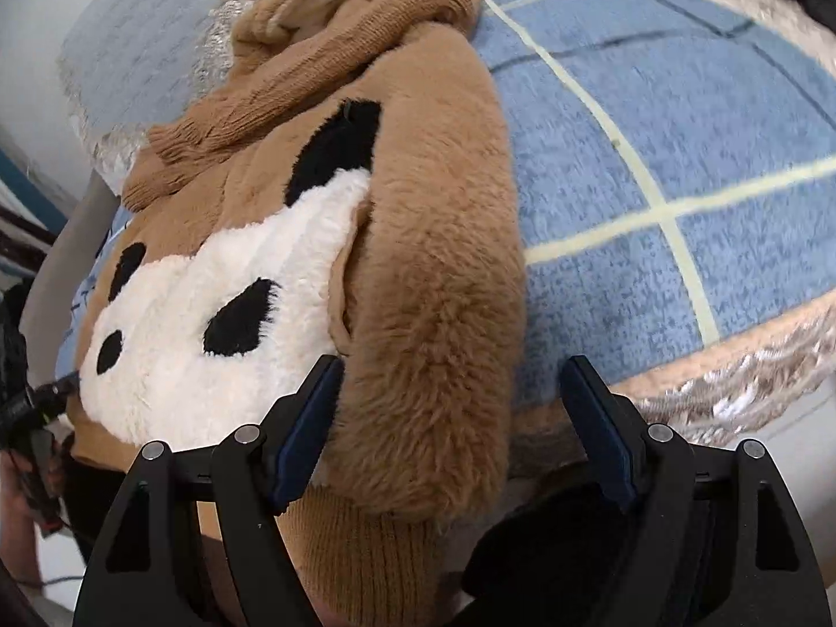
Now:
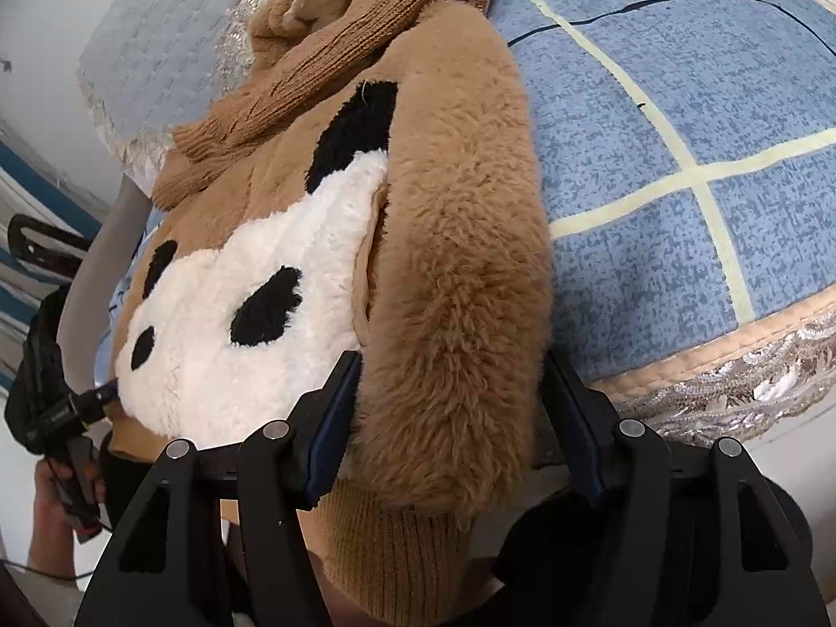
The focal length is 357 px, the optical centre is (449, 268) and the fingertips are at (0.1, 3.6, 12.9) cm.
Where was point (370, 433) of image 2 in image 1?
[351, 441]
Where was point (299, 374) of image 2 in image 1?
[274, 383]
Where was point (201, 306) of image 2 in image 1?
[173, 313]
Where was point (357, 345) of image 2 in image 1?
[335, 352]
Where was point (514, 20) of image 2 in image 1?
[495, 47]
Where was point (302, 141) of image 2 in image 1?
[280, 152]
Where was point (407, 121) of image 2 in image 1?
[392, 142]
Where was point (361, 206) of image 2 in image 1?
[341, 220]
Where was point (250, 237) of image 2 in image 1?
[225, 246]
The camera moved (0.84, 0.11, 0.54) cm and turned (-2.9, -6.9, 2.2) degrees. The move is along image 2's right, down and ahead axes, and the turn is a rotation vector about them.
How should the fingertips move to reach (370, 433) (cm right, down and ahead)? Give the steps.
In image 1: (351, 441)
Lens distortion: too large to triangulate
Depth ~ 9.0 cm
Right of the camera ~ -2.2 cm
Down from the camera ~ 4.6 cm
From the fingertips = (right, down, depth) - fingertips = (-2.2, 4.6, 9.0) - (0.1, 3.6, 12.9) = (-2.3, 1.0, -3.9) cm
Between the fingers? maybe
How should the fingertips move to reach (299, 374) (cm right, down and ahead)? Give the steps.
In image 1: (274, 383)
Lens distortion: too large to triangulate
Depth ~ 12.6 cm
Right of the camera ~ -5.8 cm
Down from the camera ~ 4.2 cm
From the fingertips = (right, down, depth) - fingertips = (-5.8, 4.2, 12.6) - (0.1, 3.6, 12.9) = (-5.9, 0.6, -0.3) cm
Between the fingers? no
